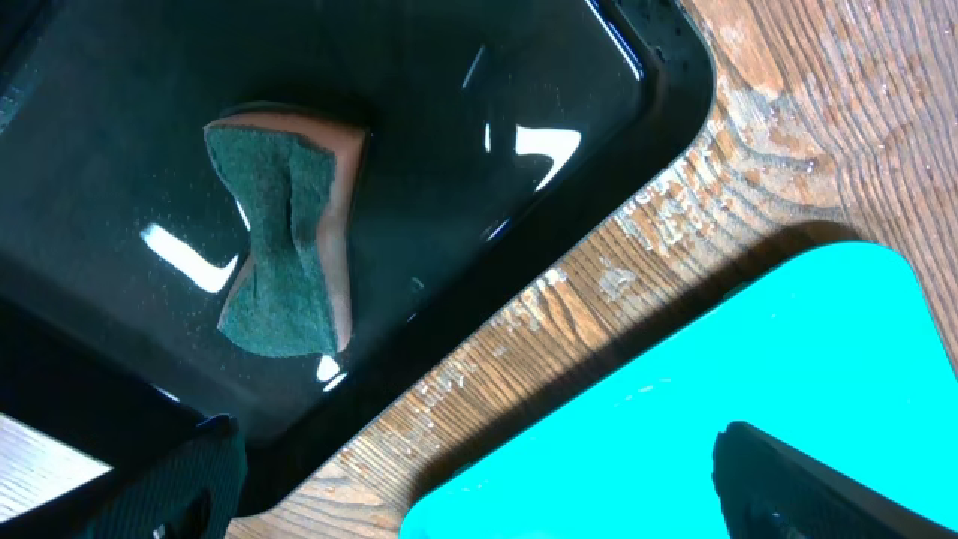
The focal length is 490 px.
Tell me how to nudge the arm so it's aiming right at the narrow black tray near (494, 90). Report lengths in mm. Return JSON. Count right and up as positive.
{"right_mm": 6, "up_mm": 52}
How far should the end effector advance along its axis to be level with the narrow black tray near (494, 90) (mm)? Return JSON.
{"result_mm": 128}
